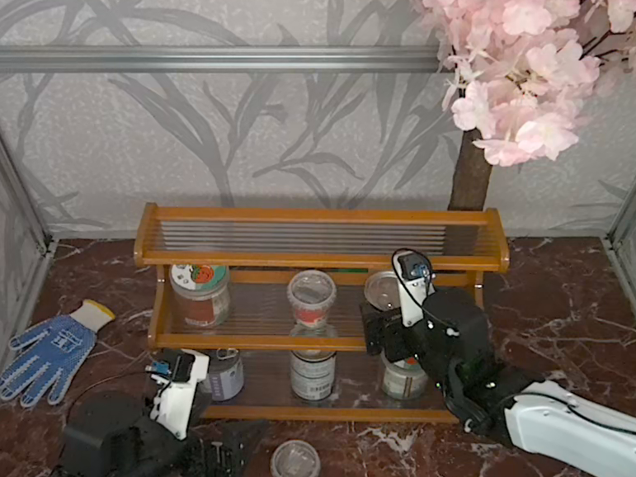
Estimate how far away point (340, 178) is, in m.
1.177
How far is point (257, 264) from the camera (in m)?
0.796
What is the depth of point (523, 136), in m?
0.451
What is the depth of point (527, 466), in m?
0.924
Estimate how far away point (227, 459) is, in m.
0.652
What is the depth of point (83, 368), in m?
1.039
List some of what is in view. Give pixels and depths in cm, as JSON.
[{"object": "clear seed jar", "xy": [296, 465], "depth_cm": 86.5}, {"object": "brown tree trunk", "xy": [471, 181], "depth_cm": 90.3}, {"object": "jar with red green lid", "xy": [202, 290], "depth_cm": 84.3}, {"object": "blue white work glove", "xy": [50, 352], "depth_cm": 105.5}, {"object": "clear seed jar middle shelf", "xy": [311, 292], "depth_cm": 86.8}]
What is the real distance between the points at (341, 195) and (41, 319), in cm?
61.3
